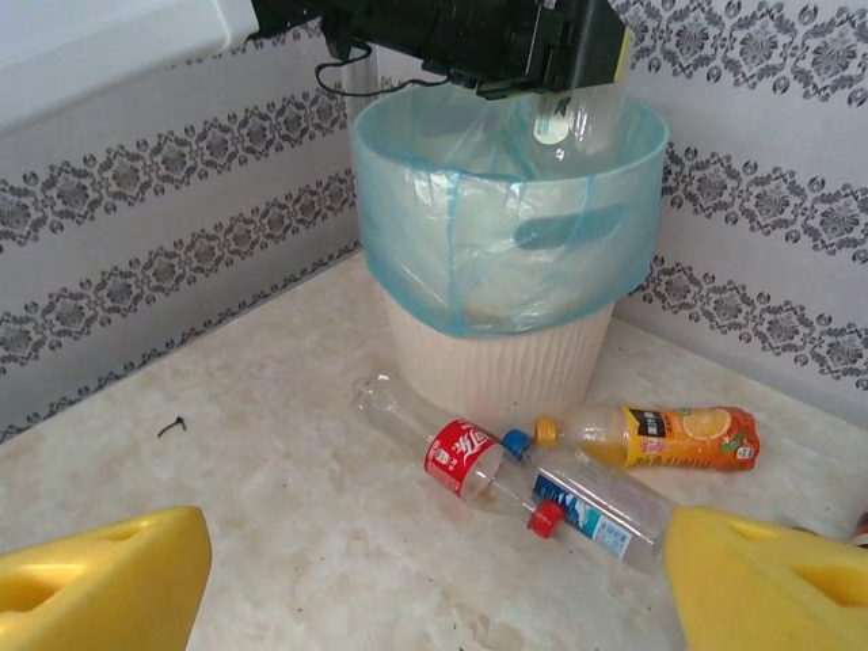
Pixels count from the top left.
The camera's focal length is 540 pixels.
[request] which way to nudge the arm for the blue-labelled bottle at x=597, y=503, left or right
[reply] right
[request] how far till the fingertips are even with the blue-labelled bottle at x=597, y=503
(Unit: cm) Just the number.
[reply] 27.1
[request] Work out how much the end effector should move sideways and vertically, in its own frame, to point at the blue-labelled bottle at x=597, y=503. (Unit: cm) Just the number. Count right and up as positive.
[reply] [13.8, -25.4]
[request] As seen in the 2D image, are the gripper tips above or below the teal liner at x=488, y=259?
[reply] below
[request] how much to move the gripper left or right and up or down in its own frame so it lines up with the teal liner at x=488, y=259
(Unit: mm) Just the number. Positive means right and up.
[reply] [40, -48]
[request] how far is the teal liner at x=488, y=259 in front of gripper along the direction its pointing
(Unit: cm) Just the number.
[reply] 29.8
